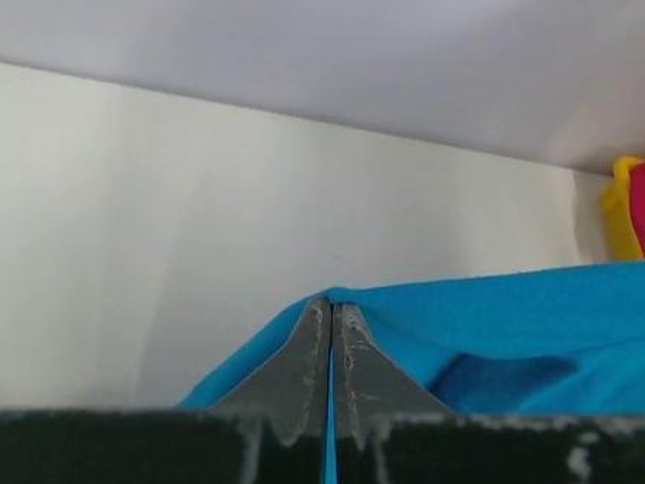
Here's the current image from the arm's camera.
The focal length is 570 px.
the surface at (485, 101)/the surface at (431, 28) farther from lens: the surface at (485, 101)
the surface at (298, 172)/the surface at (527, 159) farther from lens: the surface at (527, 159)
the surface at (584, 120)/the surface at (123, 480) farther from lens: the surface at (584, 120)
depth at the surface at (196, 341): 49.9 cm
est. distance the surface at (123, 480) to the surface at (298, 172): 59.1 cm
